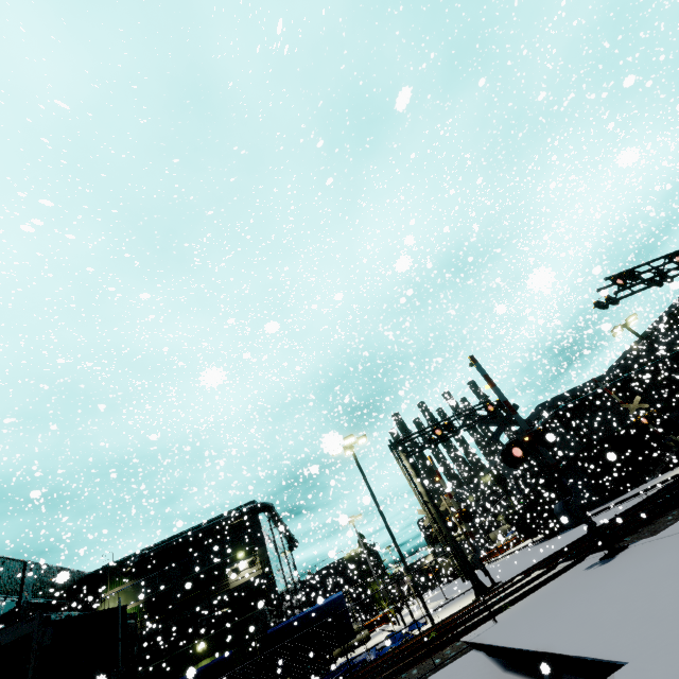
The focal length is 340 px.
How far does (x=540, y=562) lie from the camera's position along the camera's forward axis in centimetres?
1673

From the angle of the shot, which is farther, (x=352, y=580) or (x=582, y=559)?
(x=352, y=580)

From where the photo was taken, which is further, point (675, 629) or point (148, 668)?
point (148, 668)

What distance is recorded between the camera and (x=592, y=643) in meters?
4.85

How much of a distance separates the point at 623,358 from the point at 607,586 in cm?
6695

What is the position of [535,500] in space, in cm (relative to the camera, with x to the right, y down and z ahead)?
(1995, 1638, 3459)

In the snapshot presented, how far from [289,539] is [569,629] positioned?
47396 millimetres

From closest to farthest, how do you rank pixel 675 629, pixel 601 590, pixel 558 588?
pixel 675 629 → pixel 601 590 → pixel 558 588

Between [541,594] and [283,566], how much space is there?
3937 cm

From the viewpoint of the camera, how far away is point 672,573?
579 centimetres

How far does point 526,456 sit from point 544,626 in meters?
5.32

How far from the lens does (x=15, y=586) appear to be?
24.6 metres

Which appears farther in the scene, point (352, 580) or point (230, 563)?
point (352, 580)

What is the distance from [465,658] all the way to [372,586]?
70139mm

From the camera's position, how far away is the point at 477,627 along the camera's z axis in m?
10.3

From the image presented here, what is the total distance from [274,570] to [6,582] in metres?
20.5

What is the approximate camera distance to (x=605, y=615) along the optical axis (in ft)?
18.3

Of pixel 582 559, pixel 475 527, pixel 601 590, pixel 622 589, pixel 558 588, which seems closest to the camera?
pixel 622 589

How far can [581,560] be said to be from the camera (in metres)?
11.3

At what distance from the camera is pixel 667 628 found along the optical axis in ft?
13.4

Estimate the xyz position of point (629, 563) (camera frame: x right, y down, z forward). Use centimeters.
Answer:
(670, 518, 784)

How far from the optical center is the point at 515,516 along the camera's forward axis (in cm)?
3925

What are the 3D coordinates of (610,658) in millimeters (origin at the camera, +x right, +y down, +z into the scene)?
(3315, 3899, 4152)
